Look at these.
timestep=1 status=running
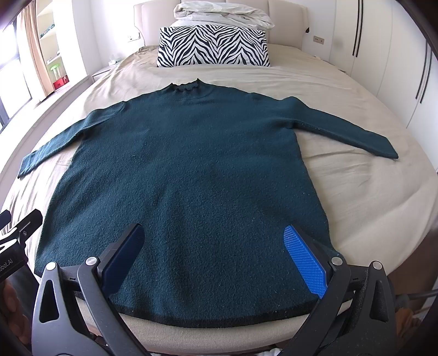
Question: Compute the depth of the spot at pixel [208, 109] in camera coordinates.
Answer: 318 mm

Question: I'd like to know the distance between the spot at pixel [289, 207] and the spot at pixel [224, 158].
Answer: 105 mm

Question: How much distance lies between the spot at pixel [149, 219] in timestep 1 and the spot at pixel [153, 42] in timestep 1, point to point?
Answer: 1871 mm

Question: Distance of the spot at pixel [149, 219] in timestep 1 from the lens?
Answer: 174 mm

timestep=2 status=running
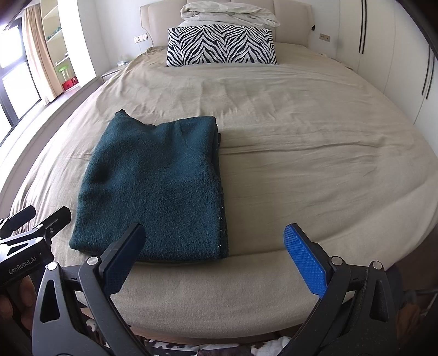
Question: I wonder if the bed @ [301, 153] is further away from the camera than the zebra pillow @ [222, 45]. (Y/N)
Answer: N

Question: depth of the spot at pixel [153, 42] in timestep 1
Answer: 1250 mm

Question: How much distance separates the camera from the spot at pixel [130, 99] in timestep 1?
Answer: 376 mm

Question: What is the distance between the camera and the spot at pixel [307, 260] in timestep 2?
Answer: 72 mm

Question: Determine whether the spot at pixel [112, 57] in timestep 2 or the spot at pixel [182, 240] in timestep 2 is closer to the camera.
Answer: the spot at pixel [182, 240] in timestep 2

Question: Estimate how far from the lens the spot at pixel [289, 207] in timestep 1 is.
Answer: 180 mm

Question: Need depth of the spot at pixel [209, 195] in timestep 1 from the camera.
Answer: 193 mm

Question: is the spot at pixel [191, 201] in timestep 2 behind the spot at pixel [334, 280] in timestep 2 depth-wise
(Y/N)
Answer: Y

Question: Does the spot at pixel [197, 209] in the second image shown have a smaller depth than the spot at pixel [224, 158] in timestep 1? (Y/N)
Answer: Y

